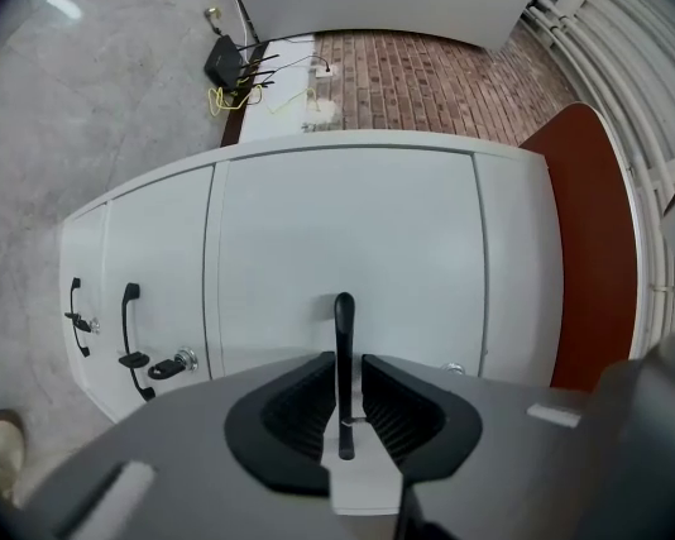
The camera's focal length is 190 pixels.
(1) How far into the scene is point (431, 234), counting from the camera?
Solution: 11.2 cm
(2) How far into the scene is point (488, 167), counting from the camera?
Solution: 10.5 cm
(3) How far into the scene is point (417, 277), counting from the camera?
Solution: 11.1 cm
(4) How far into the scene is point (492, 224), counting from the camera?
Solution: 10.5 cm
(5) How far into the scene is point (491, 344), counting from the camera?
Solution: 10.3 cm
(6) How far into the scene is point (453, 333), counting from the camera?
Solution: 10.2 cm
